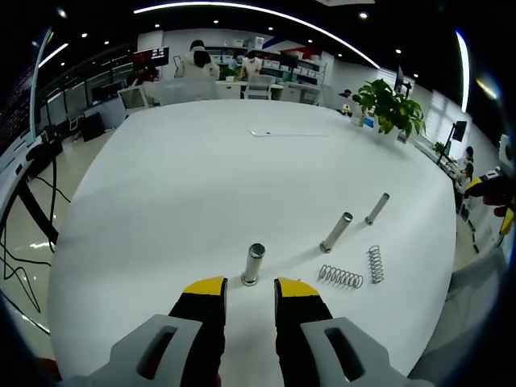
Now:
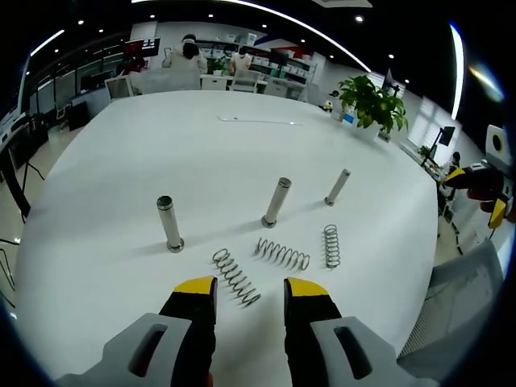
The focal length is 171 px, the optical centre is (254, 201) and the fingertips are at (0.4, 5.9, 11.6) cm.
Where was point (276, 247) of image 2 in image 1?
[336, 271]
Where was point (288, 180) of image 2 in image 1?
[350, 214]
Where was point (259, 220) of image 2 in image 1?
[317, 247]
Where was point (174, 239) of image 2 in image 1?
[254, 277]
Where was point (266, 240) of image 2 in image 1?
[328, 266]
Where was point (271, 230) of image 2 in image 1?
[328, 255]
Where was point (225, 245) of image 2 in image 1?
[293, 274]
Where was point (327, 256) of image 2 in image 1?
[373, 273]
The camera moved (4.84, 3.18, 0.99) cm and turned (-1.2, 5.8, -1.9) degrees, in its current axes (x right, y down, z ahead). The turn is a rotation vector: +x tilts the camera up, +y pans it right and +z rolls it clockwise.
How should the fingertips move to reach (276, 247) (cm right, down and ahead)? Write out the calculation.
Match in image 1: (336, 271)
Lens distortion: too large to triangulate
Estimated depth ≈ 15.8 cm
Right of the camera ≈ 2.1 cm
Down from the camera ≈ 4.4 cm
From the fingertips = (right, down, depth) - fingertips = (2.1, 4.4, 15.8) - (0.4, 5.9, 11.6) = (1.7, -1.5, 4.2) cm
Between the fingers? no
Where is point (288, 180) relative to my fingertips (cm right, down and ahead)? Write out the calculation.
Match in image 1: (350, 214)
Lens distortion: too large to triangulate
Estimated depth ≈ 15.1 cm
Right of the camera = (x - centre x) × depth / focal length = (288 - 254) × 15.1 / 171 = 3.0 cm
Down from the camera = (y - centre y) × depth / focal length = (180 - 201) × 15.1 / 171 = -1.9 cm
From the fingertips = (right, down, depth) - fingertips = (3.0, -1.9, 15.1) - (0.4, 5.9, 11.6) = (2.6, -7.8, 3.5) cm
Between the fingers? no
